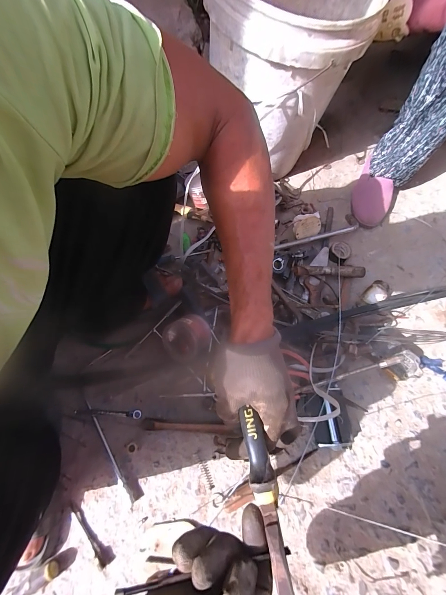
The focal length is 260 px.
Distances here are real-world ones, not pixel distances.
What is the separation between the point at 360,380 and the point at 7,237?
612mm

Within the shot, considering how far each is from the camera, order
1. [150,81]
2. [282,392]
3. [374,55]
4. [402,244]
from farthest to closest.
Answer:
[374,55] > [402,244] > [282,392] > [150,81]

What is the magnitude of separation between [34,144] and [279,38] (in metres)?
0.45

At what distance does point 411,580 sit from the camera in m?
0.44

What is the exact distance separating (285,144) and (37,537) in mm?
914

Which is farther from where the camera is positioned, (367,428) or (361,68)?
(361,68)

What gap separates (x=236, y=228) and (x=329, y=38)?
39.9 cm

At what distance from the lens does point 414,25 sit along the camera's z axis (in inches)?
22.94

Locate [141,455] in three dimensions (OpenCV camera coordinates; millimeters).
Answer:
(-163, 316, 518)

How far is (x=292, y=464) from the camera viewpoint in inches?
19.44

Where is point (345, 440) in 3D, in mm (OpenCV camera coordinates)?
(232, 270, 491)

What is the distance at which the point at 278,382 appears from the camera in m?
0.26

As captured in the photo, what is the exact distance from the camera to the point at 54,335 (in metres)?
0.50

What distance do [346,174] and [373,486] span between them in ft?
2.52

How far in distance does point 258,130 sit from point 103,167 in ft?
0.54

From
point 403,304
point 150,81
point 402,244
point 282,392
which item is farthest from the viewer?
point 402,244

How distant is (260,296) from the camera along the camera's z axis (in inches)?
10.99

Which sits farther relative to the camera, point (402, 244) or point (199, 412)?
point (402, 244)

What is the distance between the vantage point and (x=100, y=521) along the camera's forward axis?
0.48 meters

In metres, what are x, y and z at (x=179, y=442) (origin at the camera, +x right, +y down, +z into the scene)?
(-0.087, 0.290, 0.519)

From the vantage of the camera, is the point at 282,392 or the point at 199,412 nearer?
the point at 282,392

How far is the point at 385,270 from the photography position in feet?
2.12

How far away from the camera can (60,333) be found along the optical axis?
50.8 centimetres
